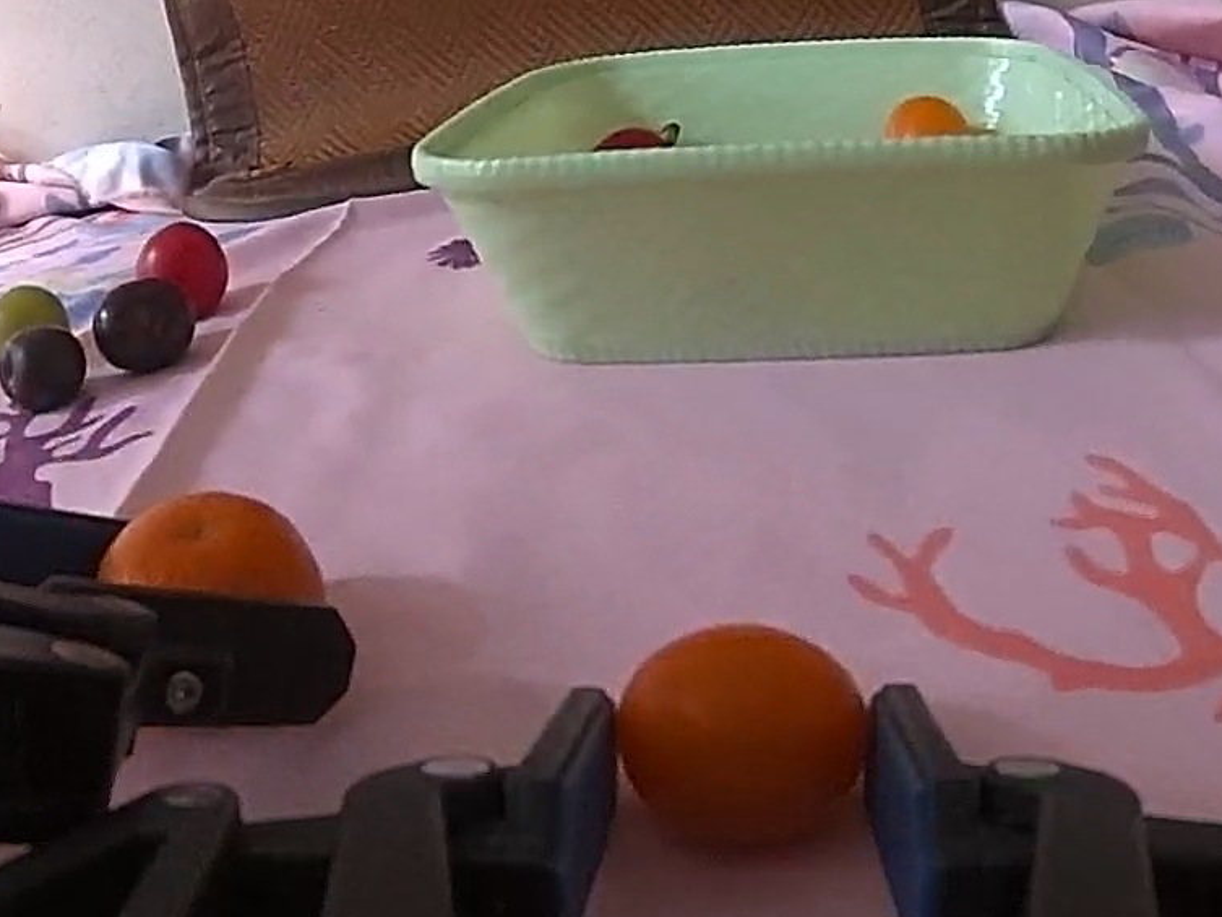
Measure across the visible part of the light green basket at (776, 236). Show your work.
True span ≈ 14.5 cm
Opposite edges: (455, 211), (1112, 189)
Span in pixels = √((1112 - 455)² + (211 - 189)²) = 657 px
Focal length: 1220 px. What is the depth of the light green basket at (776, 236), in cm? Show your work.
Depth = focal length × true span / span in pixels = 1220 × 14.5 / 657 = 26.9 cm
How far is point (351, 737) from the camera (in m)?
0.173
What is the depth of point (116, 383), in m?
0.299
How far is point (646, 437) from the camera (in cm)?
25.1
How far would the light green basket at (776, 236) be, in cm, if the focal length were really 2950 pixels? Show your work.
Depth = focal length × true span / span in pixels = 2950 × 14.5 / 657 = 65.1 cm
